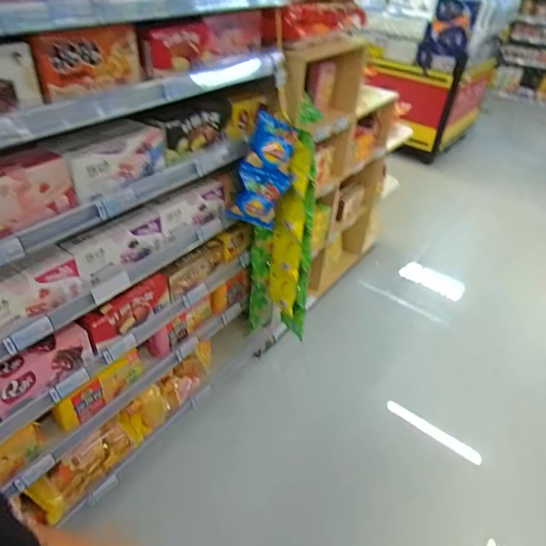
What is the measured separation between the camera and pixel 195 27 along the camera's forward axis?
3.122ft

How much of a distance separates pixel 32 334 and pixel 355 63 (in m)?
1.25

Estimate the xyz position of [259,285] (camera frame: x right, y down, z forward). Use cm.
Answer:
(-4.9, 4.4, 159.4)

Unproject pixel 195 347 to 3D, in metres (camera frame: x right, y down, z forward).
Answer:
(-0.262, 0.250, 1.465)

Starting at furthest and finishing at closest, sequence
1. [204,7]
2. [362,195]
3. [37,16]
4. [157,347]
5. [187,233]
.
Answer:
[362,195] → [157,347] → [187,233] → [204,7] → [37,16]

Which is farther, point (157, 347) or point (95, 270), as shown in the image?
point (157, 347)

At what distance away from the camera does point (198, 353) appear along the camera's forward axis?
57.51 inches

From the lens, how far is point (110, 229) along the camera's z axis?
102.5 cm

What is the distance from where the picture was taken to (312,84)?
4.789 ft

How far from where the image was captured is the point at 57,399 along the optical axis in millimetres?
1054

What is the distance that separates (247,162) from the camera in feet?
3.95

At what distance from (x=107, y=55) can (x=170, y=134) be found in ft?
0.83

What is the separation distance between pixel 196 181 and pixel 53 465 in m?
0.82

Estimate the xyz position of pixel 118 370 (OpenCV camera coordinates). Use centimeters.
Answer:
(-43.3, 27.4, 122.6)

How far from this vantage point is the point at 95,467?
125.4 centimetres

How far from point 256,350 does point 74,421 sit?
868 millimetres

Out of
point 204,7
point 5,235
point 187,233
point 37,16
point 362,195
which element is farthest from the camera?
point 362,195

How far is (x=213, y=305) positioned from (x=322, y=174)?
0.70 metres

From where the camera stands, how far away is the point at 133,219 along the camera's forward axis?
105.6 cm

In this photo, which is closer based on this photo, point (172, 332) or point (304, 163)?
point (304, 163)

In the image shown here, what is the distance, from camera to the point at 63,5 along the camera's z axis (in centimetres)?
71.3

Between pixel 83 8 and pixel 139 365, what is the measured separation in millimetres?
925

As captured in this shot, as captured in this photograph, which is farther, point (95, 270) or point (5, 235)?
point (95, 270)
